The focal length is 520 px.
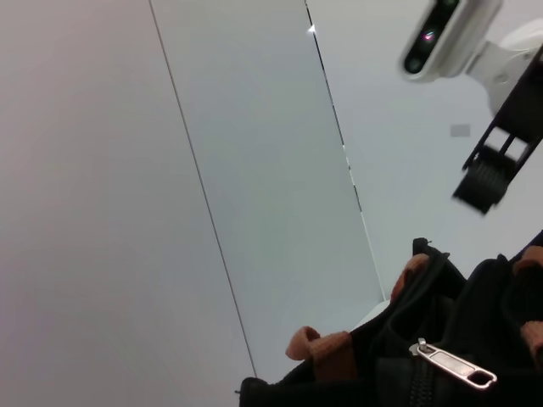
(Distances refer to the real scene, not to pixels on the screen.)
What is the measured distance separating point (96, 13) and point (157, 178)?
174 mm

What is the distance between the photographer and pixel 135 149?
20.77 inches

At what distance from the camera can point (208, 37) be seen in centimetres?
67.0

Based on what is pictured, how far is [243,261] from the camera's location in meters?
0.635

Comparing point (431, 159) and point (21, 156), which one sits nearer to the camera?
point (21, 156)

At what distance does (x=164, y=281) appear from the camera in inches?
20.70

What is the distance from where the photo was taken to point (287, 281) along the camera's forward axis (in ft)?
2.311

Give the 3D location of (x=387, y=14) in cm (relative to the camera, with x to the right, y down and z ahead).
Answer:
(19.9, -31.5, 85.6)

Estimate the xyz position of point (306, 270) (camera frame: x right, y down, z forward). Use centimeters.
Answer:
(5.9, 9.4, 75.2)

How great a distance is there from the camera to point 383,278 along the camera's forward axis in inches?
37.17

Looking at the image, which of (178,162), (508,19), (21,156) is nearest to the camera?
(21,156)

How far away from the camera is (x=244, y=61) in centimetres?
72.9

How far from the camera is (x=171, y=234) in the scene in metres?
0.546

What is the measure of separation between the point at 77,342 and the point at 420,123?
0.646 meters

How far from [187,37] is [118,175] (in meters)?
0.223

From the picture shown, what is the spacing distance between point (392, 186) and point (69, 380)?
643 mm

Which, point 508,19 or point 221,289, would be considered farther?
point 508,19

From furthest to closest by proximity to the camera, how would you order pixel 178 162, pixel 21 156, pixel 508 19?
pixel 508 19, pixel 178 162, pixel 21 156

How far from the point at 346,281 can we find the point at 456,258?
0.191 m

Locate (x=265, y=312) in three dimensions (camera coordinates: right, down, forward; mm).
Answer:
(0, 135, 653)

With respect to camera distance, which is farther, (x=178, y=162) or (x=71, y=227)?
(x=178, y=162)

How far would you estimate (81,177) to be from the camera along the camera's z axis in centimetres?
47.0

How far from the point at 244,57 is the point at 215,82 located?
3.63 inches
